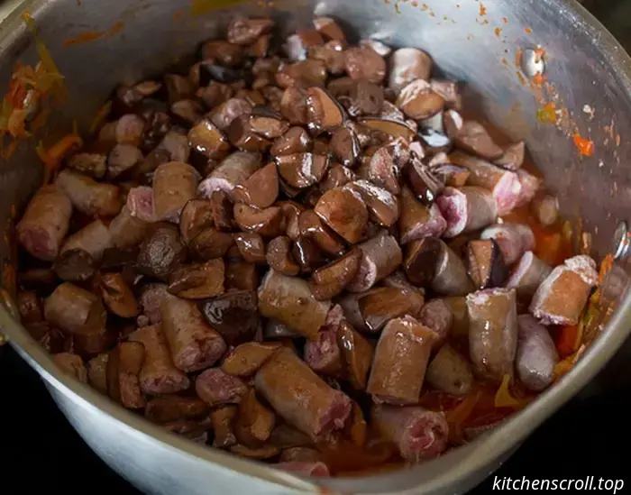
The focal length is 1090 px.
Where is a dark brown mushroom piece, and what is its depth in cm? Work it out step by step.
Position in the image: (355, 354)
Endpoints: (344, 320), (363, 389)
Apparent size = √((363 − 344)² + (389 − 320)²) = 72 px
True size ≈ 3.1 cm
Distance from the camera = focal length × true size ÷ apparent size = 1090 × 3.1 ÷ 72 = 46.9 cm
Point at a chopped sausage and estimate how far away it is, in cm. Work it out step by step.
Position in the image: (301, 395)
Endpoints: (263, 364), (342, 427)
Apparent size = √((342 − 263)² + (427 − 364)²) = 101 px
True size ≈ 4.2 cm
Distance from the camera = focal length × true size ÷ apparent size = 1090 × 4.2 ÷ 101 = 45.3 cm
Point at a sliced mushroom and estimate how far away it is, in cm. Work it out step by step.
Position in the image: (198, 280)
Endpoints: (169, 288), (224, 274)
Apparent size = √((224 − 169)² + (288 − 274)²) = 57 px
True size ≈ 2.5 cm
Distance from the camera = focal length × true size ÷ apparent size = 1090 × 2.5 ÷ 57 = 47.8 cm
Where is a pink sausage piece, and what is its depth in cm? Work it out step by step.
Position in the image: (413, 431)
Endpoints: (370, 413), (446, 445)
Apparent size = √((446 − 370)² + (445 − 413)²) = 82 px
True size ≈ 3.4 cm
Distance from the camera = focal length × true size ÷ apparent size = 1090 × 3.4 ÷ 82 = 45.2 cm
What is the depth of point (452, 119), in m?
0.568
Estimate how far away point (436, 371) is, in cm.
47.7
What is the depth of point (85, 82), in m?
0.543
